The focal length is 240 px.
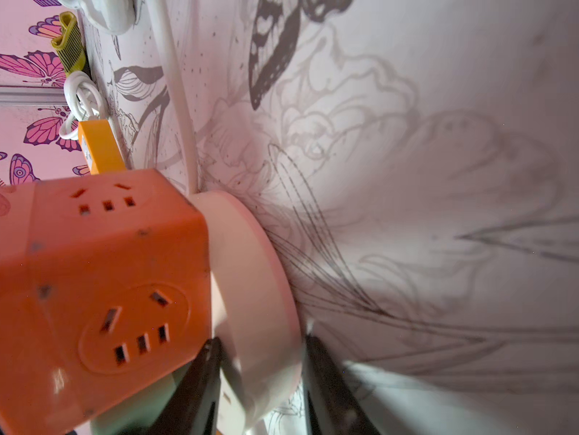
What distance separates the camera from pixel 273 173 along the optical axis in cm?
9.3

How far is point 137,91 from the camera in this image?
0.200m

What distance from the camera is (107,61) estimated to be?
26.3 centimetres

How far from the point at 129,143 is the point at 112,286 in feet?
0.895

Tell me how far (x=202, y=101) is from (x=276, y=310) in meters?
0.100

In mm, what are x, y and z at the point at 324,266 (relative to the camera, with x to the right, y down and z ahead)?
(11, 15, 85)

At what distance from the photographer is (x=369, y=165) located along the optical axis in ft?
0.214

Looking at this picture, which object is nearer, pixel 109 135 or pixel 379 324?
pixel 379 324

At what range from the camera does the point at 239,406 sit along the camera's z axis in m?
0.092

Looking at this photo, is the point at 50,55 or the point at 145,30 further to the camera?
the point at 50,55

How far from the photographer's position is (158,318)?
0.080 m

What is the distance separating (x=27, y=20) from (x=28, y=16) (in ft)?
0.049

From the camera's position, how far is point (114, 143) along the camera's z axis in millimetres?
281

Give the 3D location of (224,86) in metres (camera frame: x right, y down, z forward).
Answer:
(-0.029, -0.054, 0.104)

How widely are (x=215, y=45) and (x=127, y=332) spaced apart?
11.0 centimetres

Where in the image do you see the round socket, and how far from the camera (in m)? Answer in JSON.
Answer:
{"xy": [250, 271], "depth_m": 0.091}

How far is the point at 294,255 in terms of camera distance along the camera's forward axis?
0.095m
